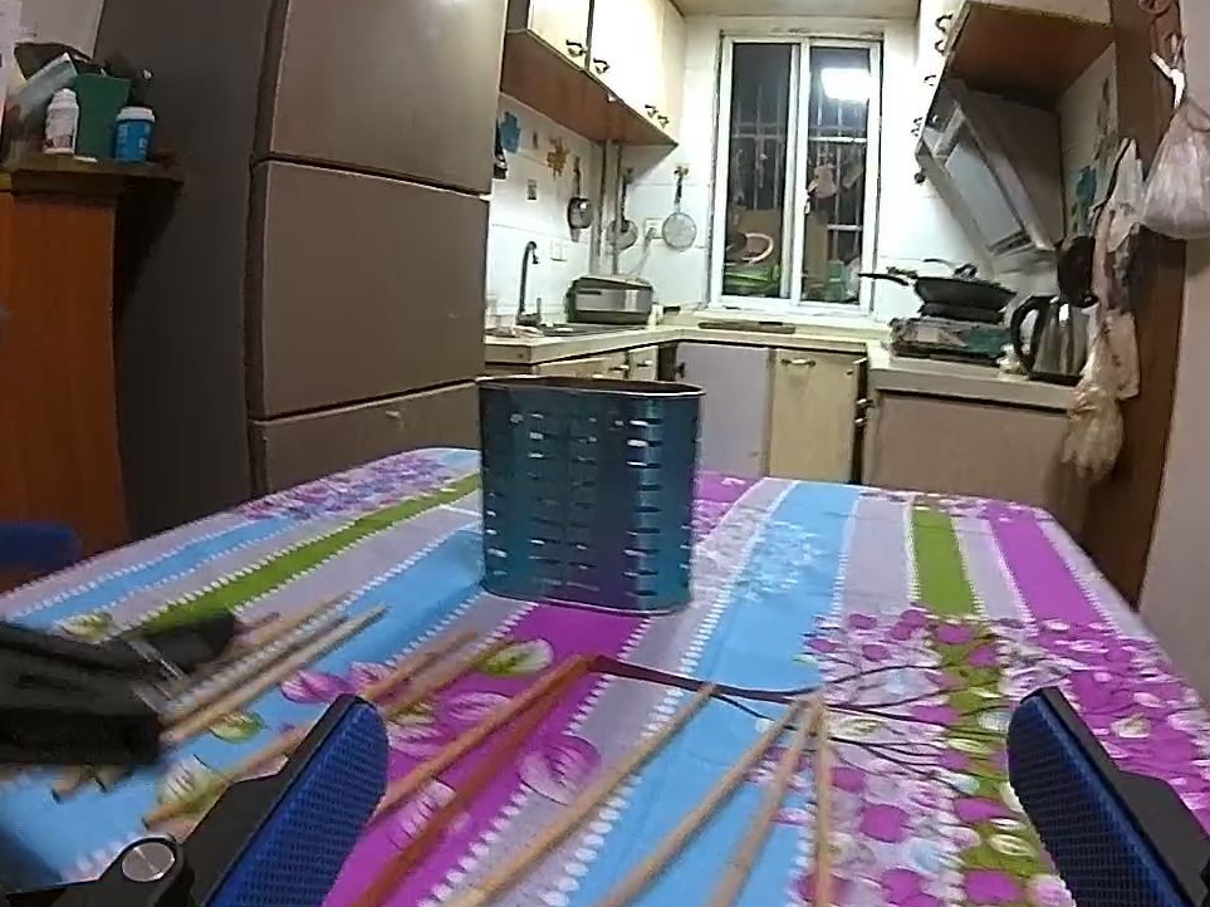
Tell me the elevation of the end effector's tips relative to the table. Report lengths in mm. I'd estimate 127 mm.
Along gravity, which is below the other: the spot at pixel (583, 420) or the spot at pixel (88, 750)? The spot at pixel (88, 750) is lower.
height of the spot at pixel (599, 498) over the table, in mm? It's 72 mm up.
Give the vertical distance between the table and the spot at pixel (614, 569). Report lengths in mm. It's 27 mm up.
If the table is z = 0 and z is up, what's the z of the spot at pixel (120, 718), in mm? Its height is 19 mm.
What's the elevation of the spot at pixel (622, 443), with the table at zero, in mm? It's 107 mm up.
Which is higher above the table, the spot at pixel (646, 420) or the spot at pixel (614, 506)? The spot at pixel (646, 420) is higher.
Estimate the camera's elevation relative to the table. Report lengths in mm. The camera is at 190 mm.
